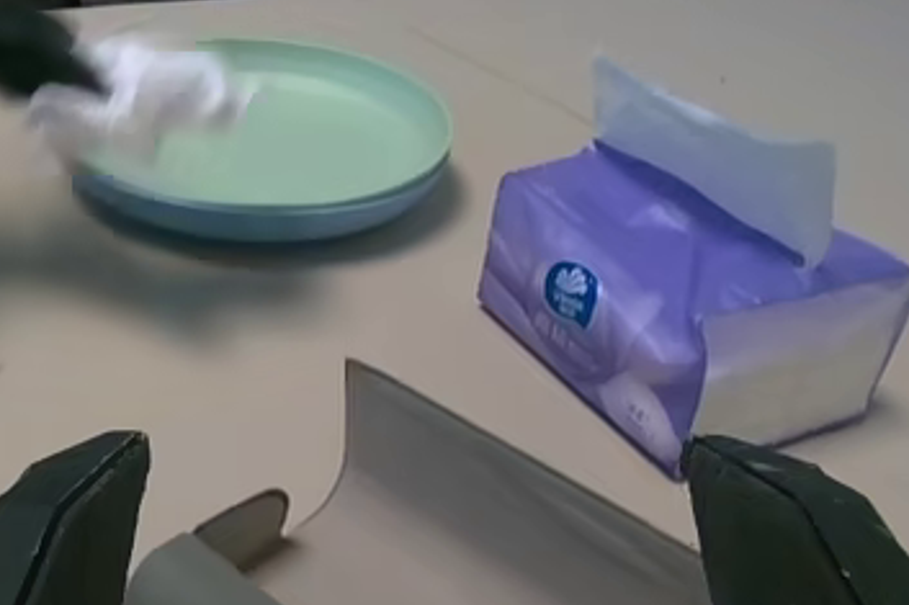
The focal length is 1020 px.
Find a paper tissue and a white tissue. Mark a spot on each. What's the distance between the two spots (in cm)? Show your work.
Paper tissue: pixel (670, 263), depth ≈ 33.5 cm
White tissue: pixel (773, 186), depth ≈ 31.3 cm
Gap across the image ≈ 3.3 cm
Depth gap = 33.5 − 31.3 = 2.2 cm
Straight-line distance = √(gap across the image² + depth gap²) = √(3.3² + 2.2²) = 4.0 cm
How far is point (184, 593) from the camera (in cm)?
24.1
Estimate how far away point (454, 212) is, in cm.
48.1
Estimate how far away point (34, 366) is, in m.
0.35
